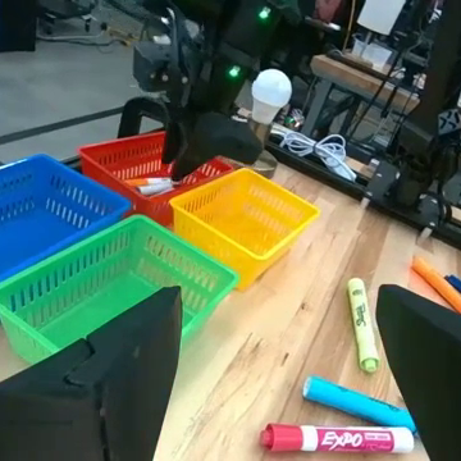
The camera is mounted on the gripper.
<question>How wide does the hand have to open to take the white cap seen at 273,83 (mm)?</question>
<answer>54 mm, roughly.</answer>
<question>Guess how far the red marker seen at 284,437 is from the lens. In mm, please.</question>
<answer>About 286 mm from the camera.</answer>
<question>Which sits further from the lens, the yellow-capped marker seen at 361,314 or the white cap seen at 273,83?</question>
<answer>the white cap</answer>
